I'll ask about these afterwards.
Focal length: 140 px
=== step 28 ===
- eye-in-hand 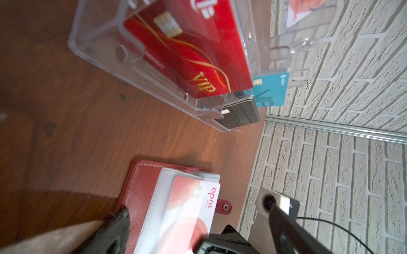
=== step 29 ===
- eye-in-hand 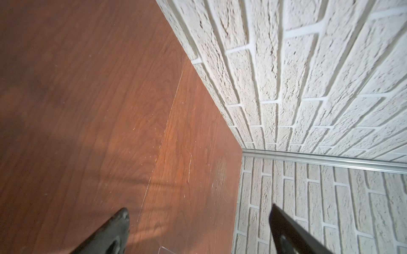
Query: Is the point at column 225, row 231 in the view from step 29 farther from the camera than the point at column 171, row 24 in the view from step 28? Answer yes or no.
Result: Yes.
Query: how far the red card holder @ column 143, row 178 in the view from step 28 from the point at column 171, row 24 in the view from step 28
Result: 3.4 inches.
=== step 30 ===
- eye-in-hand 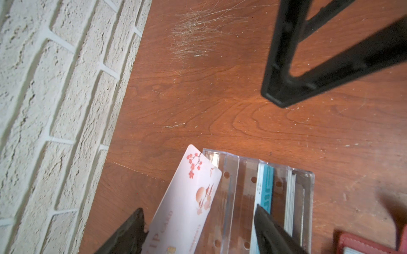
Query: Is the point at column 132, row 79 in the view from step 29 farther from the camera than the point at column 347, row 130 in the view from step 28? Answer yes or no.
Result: No.
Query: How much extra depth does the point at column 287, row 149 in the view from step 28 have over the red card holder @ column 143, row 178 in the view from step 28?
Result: 24.8 inches.
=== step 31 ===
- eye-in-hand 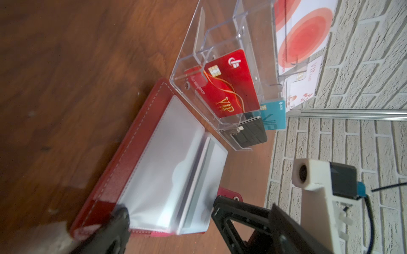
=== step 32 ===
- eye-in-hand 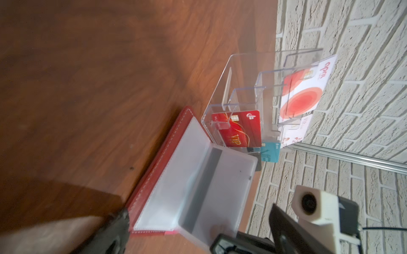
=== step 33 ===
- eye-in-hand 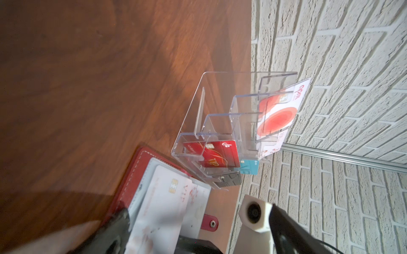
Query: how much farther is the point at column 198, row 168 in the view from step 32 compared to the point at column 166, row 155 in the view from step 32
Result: 1.7 inches.
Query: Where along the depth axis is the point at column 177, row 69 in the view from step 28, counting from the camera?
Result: 3.6 inches.
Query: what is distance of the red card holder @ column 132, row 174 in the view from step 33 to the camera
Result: 3.8 inches.
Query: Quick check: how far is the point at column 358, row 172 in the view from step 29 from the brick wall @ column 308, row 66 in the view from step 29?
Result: 23.9 inches.
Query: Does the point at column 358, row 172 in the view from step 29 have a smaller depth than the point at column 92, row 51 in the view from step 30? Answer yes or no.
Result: No.
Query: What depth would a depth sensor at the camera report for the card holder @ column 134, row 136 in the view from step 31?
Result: 3.6 inches.
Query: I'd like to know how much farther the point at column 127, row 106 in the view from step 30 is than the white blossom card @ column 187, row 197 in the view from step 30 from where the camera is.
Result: 9.8 inches.
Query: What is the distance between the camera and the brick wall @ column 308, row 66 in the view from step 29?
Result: 10.1 inches.
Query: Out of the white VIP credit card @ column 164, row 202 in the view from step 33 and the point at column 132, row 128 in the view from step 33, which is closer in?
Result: The point at column 132, row 128 in the view from step 33.
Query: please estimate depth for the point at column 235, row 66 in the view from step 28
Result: 3.4 inches.
